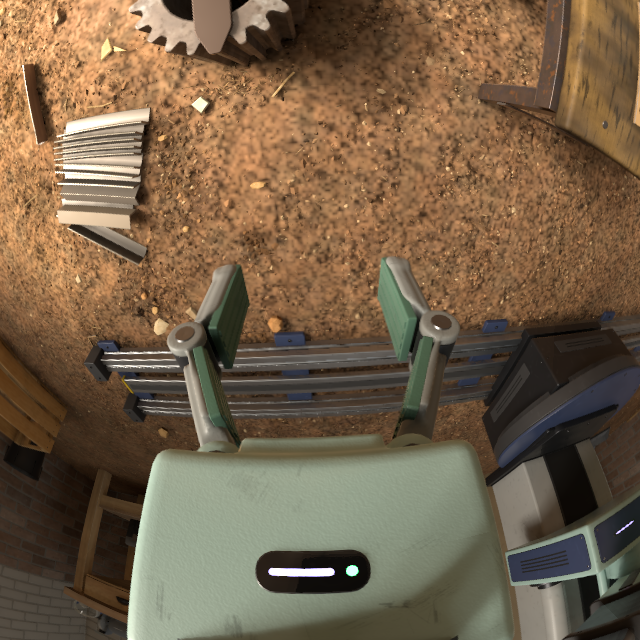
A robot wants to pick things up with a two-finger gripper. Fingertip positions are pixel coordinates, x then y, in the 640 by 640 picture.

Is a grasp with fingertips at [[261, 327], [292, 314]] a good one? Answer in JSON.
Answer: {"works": true}

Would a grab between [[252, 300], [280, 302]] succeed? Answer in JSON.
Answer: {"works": false, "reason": "misses"}

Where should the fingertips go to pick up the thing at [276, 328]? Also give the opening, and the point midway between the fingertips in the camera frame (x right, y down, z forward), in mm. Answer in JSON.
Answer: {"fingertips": [[262, 319], [289, 322]], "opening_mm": 51, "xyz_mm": [-82, 1, 554]}

